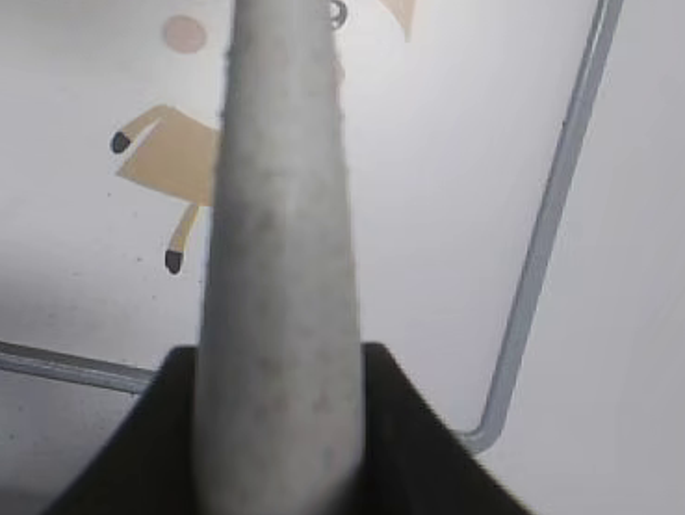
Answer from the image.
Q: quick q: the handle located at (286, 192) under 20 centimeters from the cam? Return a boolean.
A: true
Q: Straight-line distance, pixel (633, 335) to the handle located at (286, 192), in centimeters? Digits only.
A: 23.1
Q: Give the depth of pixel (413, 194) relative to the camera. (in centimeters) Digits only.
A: 27.8
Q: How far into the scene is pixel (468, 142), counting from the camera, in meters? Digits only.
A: 0.279
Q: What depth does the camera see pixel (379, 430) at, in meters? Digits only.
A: 0.095
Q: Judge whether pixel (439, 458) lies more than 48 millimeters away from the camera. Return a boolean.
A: true
